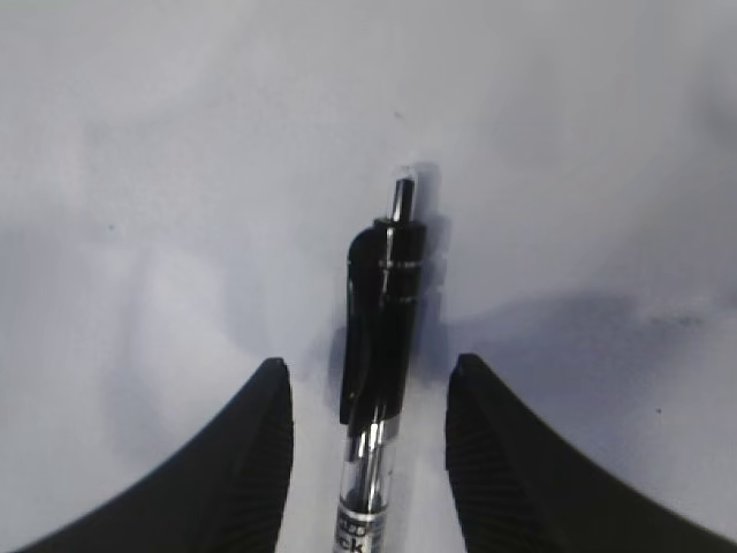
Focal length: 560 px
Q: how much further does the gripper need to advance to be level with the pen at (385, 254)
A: 0.7 centimetres
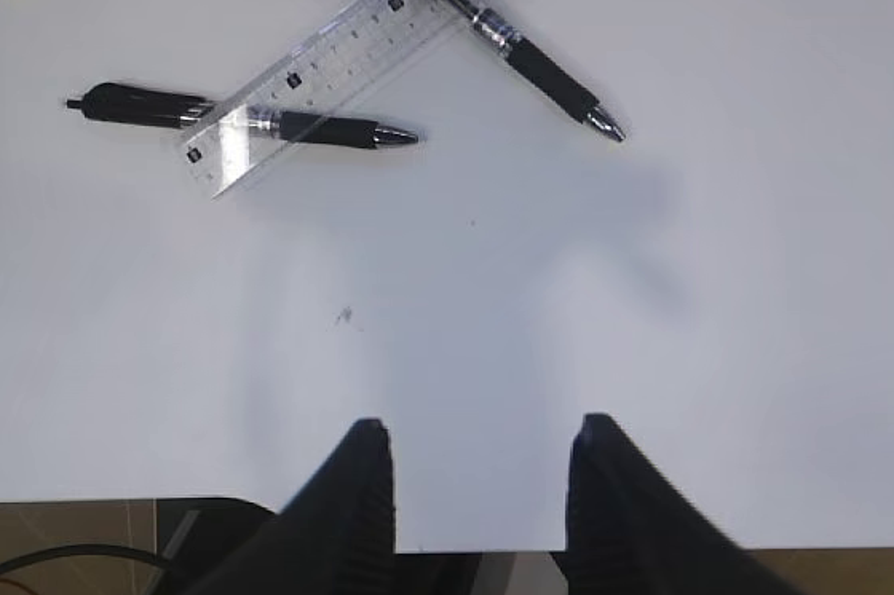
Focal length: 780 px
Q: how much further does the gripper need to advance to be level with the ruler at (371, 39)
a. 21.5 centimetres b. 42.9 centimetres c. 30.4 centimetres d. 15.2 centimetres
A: a
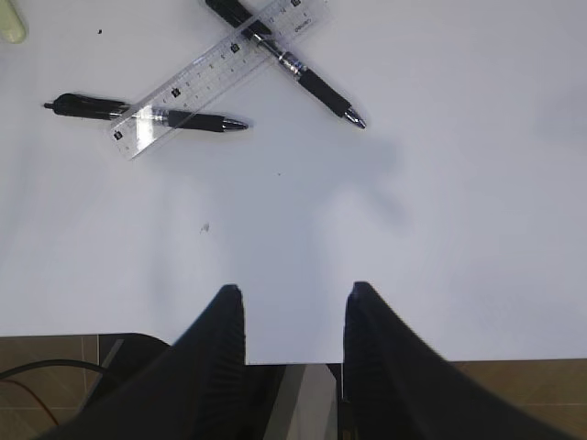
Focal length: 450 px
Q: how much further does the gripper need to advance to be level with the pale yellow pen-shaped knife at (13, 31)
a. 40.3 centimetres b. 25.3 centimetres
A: b
